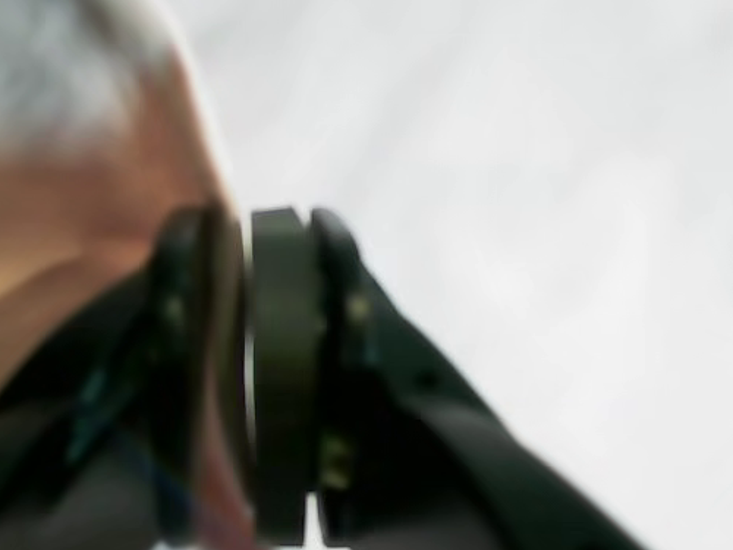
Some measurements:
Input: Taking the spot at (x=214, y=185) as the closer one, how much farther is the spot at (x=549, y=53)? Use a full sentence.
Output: From the viewpoint, the spot at (x=549, y=53) is farther than the spot at (x=214, y=185) by approximately 3.8 cm.
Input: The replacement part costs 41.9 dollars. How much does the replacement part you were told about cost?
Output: The replacement part costs 41.9 dollars.
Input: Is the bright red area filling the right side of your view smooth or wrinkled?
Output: The area on the right side isn't red; it is white or very pale grey, and too blurry to judge its texture well.
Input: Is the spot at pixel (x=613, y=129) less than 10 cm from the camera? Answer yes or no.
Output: no
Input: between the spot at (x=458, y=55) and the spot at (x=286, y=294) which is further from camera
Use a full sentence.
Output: Measured from the camera, the farther of the spot at (x=458, y=55) and the spot at (x=286, y=294) is the spot at (x=458, y=55).
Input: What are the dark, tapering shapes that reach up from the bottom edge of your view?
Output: They are the fingers of your own gripper.
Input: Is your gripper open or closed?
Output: Closed, or nearly closed
